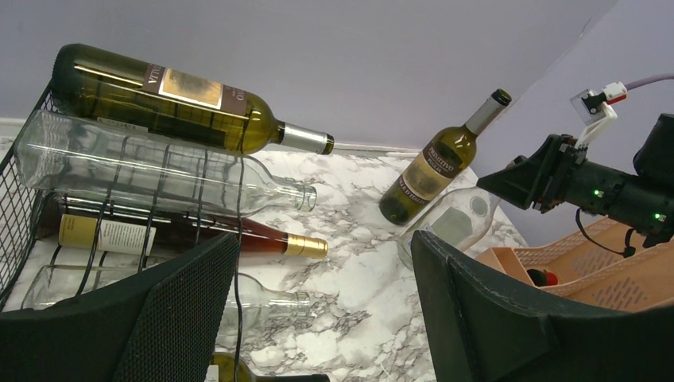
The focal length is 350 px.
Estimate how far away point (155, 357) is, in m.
0.080
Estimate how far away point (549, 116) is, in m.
0.847
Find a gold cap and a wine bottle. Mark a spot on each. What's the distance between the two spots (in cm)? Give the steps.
Gold cap: pixel (307, 247), depth ≈ 47.0 cm
Wine bottle: pixel (120, 91), depth ≈ 33.0 cm
Gap across the image ≈ 24.1 cm
Depth gap = 47.0 − 33.0 = 14.0 cm
Straight-line distance = √(gap across the image² + depth gap²) = √(24.1² + 14.0²) = 27.9 cm
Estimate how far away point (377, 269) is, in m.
0.568
